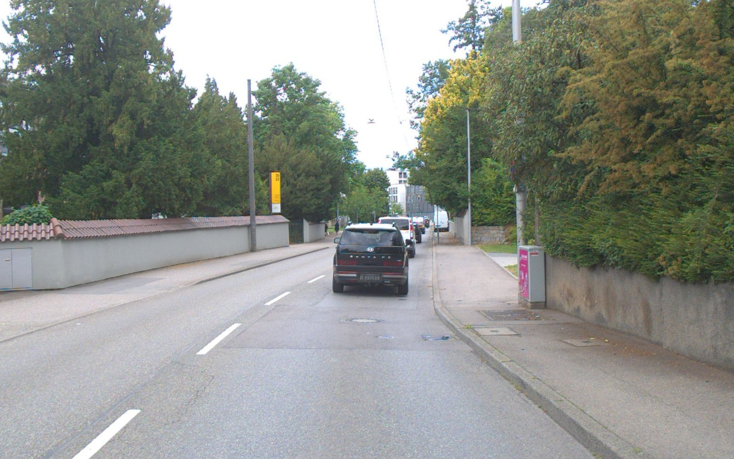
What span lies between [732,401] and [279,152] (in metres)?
57.0

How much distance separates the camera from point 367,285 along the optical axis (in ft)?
56.9

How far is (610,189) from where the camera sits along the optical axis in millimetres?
9759

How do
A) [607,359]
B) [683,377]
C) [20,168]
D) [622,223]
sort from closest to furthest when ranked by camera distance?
[683,377], [607,359], [622,223], [20,168]

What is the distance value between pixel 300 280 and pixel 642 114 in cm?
1509

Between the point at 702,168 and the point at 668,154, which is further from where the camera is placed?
the point at 668,154

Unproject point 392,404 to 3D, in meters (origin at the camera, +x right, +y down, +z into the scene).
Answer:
(0.24, 1.55, 6.89)

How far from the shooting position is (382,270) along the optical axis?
17.3 meters

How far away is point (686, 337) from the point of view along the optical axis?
836 centimetres

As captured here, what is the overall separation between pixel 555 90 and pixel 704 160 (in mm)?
3503

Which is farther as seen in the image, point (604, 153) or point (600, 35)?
point (604, 153)

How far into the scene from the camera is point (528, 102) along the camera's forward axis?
1122 cm

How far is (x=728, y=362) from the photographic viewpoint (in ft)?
24.3

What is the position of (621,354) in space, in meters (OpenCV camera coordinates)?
(2.92, 1.38, 8.56)

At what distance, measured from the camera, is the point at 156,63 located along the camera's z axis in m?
29.0

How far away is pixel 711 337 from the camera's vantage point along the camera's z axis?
25.6 feet

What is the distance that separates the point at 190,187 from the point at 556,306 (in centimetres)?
2113

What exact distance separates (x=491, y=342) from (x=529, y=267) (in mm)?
4528

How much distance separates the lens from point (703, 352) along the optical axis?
26.0 feet

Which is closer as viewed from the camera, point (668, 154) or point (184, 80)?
point (668, 154)

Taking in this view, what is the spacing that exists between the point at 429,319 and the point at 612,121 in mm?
5181

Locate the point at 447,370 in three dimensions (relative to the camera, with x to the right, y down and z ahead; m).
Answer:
(0.93, 1.56, 8.55)

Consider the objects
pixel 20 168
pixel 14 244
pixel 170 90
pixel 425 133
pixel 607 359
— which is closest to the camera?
pixel 607 359
